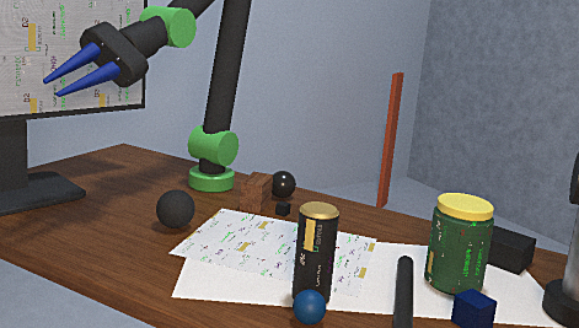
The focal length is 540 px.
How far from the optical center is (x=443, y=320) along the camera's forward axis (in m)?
0.744

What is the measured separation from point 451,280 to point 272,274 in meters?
0.259

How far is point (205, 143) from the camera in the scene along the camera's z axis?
1102 mm

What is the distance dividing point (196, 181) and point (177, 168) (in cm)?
15.2

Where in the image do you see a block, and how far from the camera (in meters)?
(256, 192), 1.025 meters

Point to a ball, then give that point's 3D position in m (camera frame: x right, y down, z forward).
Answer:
(175, 209), at (-0.192, 0.075, 0.905)

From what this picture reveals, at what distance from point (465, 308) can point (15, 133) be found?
2.698 ft

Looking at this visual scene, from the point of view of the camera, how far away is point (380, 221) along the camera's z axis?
1.053 metres

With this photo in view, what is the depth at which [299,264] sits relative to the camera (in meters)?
0.728

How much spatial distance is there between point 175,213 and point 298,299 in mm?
306

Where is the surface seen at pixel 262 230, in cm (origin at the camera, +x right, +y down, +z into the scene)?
(-4.8, 11.6, 96.4)

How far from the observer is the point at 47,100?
39.57 inches

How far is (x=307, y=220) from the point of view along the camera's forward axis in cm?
70.4

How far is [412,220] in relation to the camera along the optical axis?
1073mm

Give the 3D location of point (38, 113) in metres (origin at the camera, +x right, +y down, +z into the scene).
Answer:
(-0.474, -0.095, 1.001)

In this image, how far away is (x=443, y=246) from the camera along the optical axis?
791 mm
